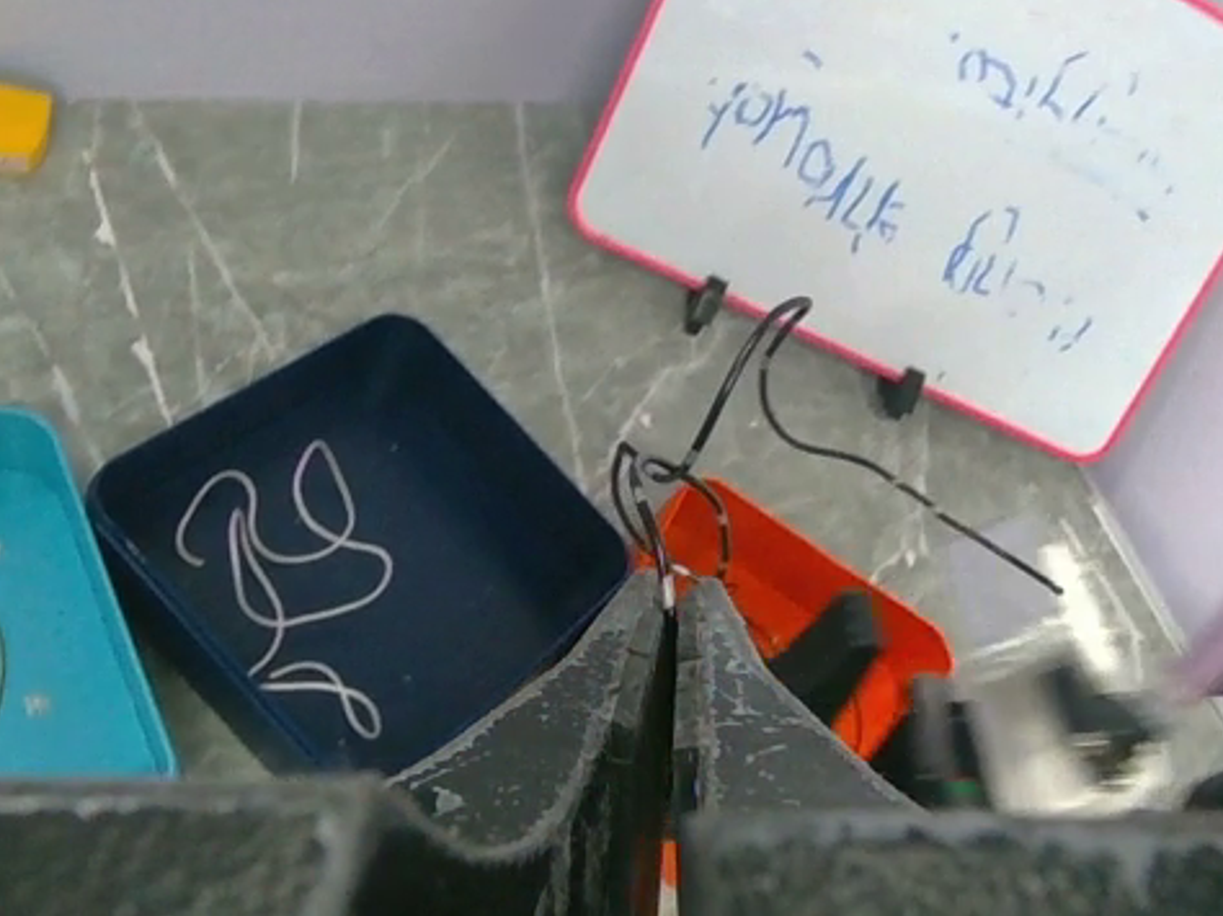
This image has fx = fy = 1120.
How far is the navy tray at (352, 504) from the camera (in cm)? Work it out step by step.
True size ~ 19.3 cm
Opposite edges: (185, 675), (514, 421)
Apparent size = sqrt((514 - 185)**2 + (675 - 421)**2) = 416 px
Distance = focal length * true size / apparent size = 1120 * 19.3 / 416 = 52.0 cm
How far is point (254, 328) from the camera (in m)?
0.58
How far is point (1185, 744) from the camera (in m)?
0.76
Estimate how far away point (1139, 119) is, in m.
0.71
